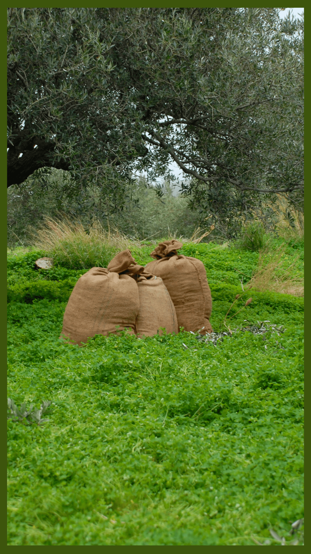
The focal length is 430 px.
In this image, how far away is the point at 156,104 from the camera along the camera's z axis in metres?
5.10

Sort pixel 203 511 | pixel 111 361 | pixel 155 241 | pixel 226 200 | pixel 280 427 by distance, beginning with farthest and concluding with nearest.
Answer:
1. pixel 155 241
2. pixel 226 200
3. pixel 111 361
4. pixel 280 427
5. pixel 203 511

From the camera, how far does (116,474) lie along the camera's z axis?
2.34 metres

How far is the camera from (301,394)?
10.2 ft

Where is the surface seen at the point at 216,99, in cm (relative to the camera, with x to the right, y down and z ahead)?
(71, -207, 497)

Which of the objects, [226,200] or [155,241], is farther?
[155,241]

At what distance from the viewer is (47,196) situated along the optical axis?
14.3 m

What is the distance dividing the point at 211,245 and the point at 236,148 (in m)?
6.95

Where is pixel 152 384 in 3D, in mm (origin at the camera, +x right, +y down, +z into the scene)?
(-27, 860, 3418)

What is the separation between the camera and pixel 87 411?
2955 millimetres

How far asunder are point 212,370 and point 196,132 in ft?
11.7

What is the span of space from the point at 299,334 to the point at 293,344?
49cm

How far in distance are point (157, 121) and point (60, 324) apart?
2.78 metres

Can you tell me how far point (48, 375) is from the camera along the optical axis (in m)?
3.61

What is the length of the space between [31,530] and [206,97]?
4435mm

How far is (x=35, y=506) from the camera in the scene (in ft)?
6.94

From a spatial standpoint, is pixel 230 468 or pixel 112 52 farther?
pixel 112 52

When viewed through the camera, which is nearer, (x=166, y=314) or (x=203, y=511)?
(x=203, y=511)

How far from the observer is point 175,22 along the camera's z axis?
467 centimetres

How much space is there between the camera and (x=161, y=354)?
13.2ft

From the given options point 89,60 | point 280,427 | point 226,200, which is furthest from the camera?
point 226,200

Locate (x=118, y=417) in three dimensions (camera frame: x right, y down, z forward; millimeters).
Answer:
(-259, 977, 2967)

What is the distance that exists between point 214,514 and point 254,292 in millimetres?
5925
